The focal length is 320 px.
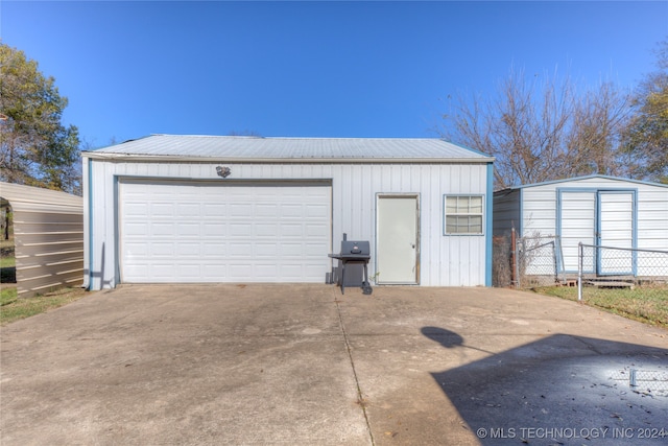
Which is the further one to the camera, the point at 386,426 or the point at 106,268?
the point at 106,268

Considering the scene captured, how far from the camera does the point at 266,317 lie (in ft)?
17.1

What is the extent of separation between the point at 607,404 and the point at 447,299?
388 cm

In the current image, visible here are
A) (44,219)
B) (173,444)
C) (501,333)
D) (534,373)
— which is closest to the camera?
(173,444)

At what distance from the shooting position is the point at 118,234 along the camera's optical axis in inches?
300

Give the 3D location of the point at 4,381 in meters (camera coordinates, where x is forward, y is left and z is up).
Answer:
(3.10, 3.20, -1.54)

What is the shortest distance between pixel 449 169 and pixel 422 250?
6.71ft

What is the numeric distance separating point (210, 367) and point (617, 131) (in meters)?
18.1

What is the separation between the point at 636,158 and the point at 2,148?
2959 centimetres

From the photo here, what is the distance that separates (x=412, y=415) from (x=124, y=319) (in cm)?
477

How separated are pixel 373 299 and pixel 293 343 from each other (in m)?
2.78

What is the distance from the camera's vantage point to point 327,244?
25.8 feet

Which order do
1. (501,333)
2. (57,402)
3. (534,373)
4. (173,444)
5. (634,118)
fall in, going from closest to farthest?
(173,444) → (57,402) → (534,373) → (501,333) → (634,118)

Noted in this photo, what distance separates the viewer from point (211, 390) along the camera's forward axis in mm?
2906

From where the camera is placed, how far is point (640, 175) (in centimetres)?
1497

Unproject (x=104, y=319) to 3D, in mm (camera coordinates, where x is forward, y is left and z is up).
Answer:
(5148, 3699, -1550)

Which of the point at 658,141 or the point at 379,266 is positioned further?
the point at 658,141

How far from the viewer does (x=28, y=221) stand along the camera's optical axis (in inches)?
256

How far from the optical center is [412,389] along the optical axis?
115 inches

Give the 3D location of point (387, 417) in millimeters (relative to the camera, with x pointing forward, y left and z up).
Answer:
(2490, -420, -1516)

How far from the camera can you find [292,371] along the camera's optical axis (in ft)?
10.7

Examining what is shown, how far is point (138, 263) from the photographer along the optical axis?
774 centimetres

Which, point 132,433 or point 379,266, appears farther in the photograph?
point 379,266
